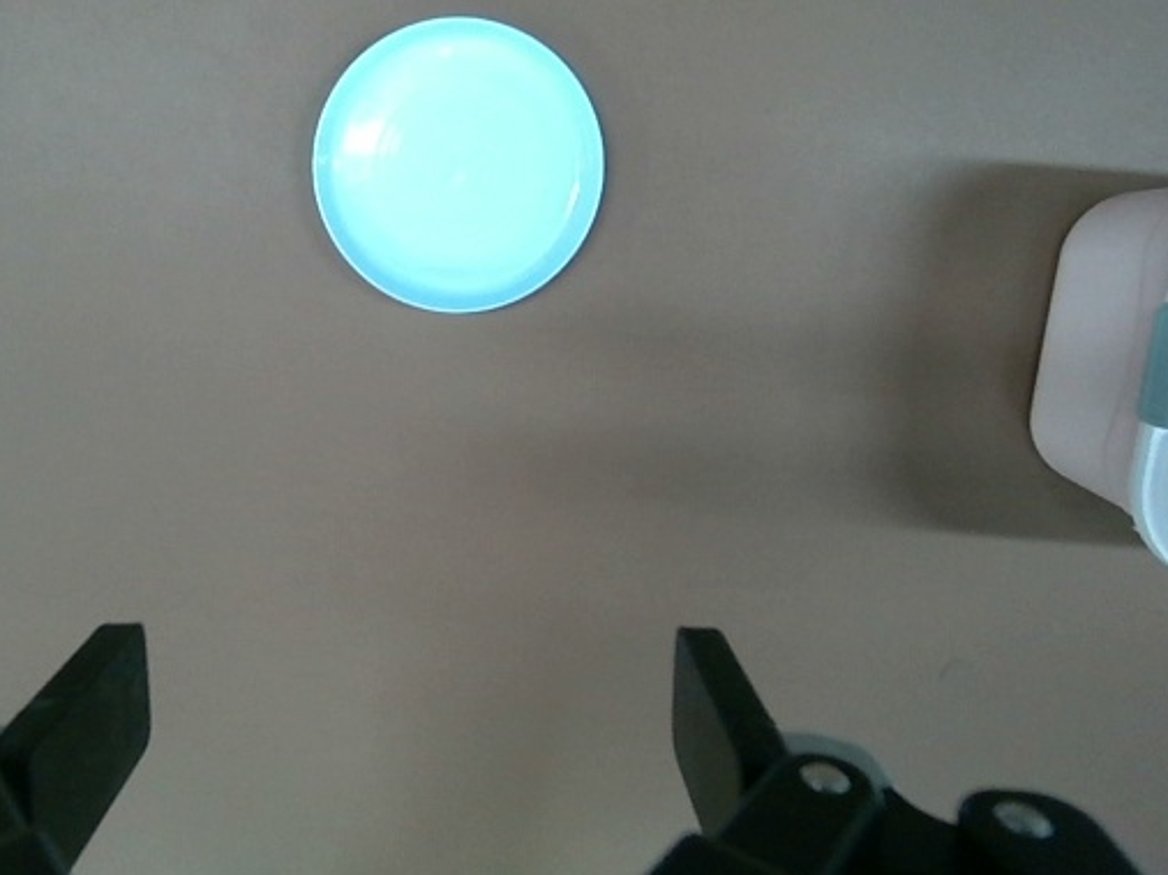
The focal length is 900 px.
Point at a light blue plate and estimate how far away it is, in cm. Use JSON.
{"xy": [455, 167], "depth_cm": 58.1}
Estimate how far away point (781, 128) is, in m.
0.584
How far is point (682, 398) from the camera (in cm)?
61.0
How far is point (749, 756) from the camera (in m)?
0.116
